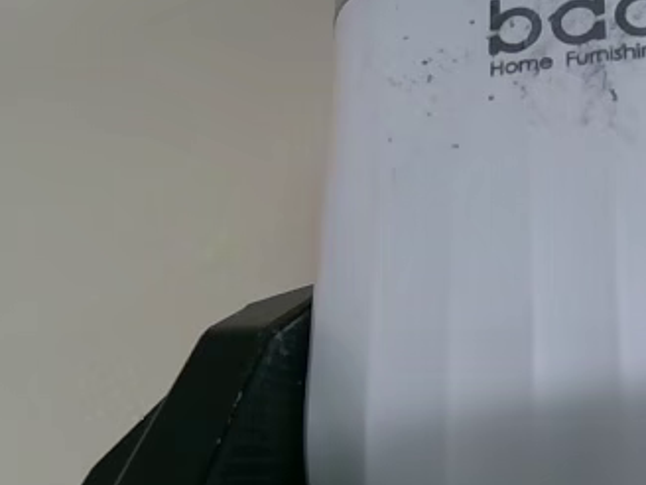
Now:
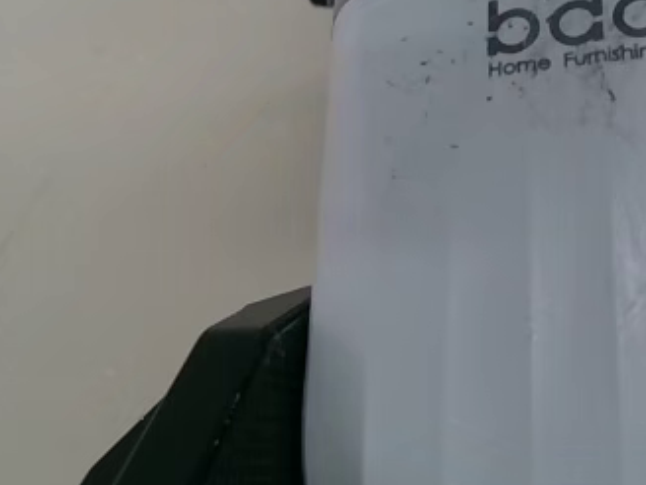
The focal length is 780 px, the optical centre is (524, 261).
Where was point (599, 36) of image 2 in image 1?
moved
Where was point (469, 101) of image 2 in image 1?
moved
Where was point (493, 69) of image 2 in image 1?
moved
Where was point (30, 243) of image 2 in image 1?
out of view
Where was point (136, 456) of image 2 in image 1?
on the gripper
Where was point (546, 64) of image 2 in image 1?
moved
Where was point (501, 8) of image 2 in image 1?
moved
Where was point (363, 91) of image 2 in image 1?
moved
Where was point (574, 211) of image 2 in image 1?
moved
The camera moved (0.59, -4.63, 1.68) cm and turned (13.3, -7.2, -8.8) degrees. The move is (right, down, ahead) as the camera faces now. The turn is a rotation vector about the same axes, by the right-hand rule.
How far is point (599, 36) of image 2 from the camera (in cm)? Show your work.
Match in image 1: it moved, so can't triangulate
Depth ≈ 8.1 cm
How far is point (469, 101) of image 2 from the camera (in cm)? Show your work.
Match in image 1: it moved, so can't triangulate
Depth ≈ 8.3 cm
